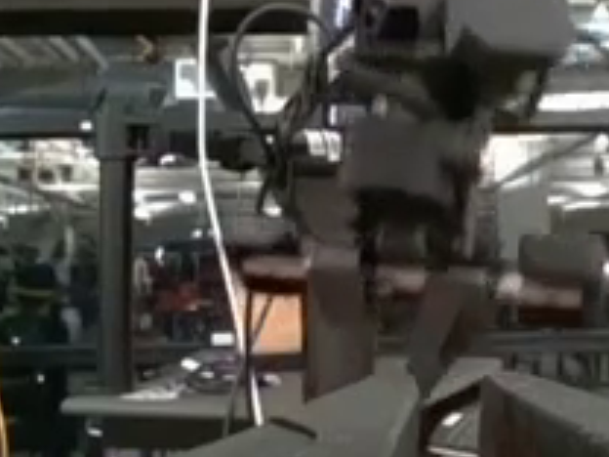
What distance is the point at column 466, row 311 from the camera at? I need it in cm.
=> 44.6 cm.
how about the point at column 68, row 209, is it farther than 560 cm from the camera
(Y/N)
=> N
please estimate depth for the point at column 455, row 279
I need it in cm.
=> Maybe 44.5 cm.
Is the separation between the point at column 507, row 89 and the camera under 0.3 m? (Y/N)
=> N
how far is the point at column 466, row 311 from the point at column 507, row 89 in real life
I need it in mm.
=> Best guess: 108 mm.
